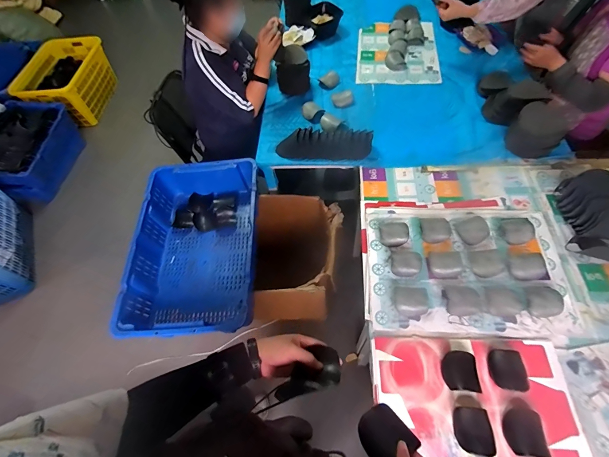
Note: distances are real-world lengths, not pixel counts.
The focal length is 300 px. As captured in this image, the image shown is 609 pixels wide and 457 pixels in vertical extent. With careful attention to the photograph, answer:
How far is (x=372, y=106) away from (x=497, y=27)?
2.782ft

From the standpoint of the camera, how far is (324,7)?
5.548 feet

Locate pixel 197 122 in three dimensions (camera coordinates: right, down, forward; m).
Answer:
(-0.564, -0.562, 1.601)

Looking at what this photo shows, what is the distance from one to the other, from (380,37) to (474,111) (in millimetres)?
701

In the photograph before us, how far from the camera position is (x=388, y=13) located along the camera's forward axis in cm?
182.1

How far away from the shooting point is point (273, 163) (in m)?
1.262

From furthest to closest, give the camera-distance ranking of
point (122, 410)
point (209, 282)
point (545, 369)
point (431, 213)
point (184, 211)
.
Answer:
point (184, 211) > point (209, 282) > point (431, 213) > point (545, 369) > point (122, 410)

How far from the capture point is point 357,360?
4.935ft

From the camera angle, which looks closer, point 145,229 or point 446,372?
point 446,372

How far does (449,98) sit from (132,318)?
1.547 meters

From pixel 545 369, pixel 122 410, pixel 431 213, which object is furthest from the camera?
pixel 431 213

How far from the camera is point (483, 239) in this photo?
3.169 feet

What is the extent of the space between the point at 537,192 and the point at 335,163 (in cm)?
73.6

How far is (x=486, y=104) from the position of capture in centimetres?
128.1

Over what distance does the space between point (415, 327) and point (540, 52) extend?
1364 mm

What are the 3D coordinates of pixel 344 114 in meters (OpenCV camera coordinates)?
(0.180, -0.510, 1.357)

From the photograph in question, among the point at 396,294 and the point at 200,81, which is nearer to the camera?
the point at 396,294

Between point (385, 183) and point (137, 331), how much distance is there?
0.976 metres

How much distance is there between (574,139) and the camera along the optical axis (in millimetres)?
1469

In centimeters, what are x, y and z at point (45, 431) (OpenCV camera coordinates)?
(-25.4, 19.9, 29.7)

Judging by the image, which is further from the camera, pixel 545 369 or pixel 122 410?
pixel 545 369

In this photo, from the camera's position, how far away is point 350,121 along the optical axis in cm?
131.4

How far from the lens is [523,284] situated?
2.847ft
